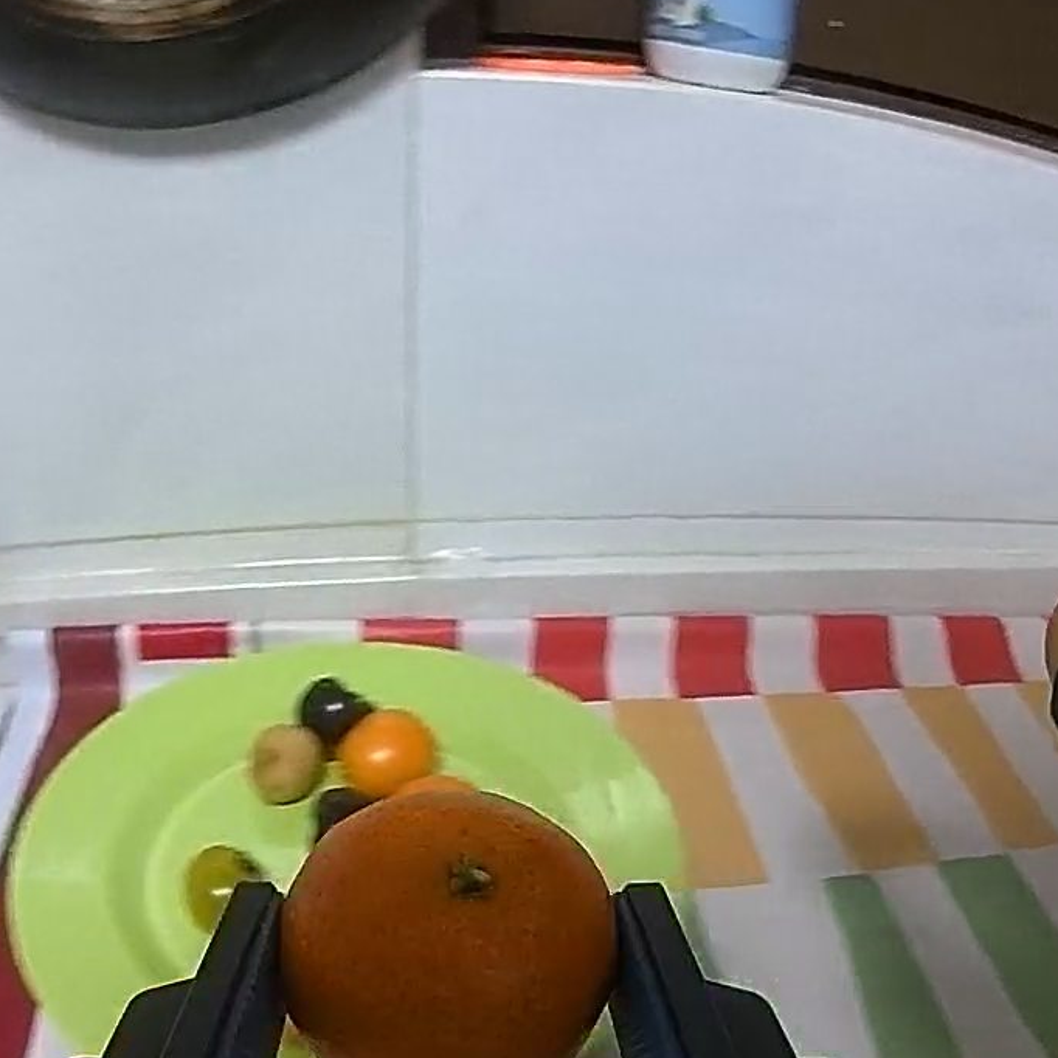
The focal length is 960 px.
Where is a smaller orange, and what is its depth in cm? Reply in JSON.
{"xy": [393, 748], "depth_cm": 33.0}
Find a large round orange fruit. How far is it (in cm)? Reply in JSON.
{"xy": [444, 937], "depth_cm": 9.4}
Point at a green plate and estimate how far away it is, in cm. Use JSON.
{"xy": [151, 784], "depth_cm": 33.4}
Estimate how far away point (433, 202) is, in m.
0.33
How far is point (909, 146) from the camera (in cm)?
31.9
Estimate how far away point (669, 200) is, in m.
0.33
